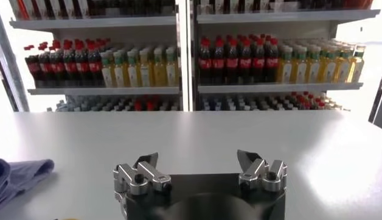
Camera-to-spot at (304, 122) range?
Approximately 20.3 inches.

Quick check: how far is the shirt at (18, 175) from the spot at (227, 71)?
Approximately 37.7 inches.

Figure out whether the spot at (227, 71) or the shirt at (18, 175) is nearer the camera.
The shirt at (18, 175).

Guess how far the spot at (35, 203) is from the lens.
Approximately 11.6 inches.

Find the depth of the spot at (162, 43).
Approximately 52.6 inches.

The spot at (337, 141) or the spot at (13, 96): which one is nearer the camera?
The spot at (337, 141).

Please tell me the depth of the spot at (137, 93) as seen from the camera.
Approximately 45.0 inches.

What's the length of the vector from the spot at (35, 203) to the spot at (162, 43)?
Approximately 47.0 inches.

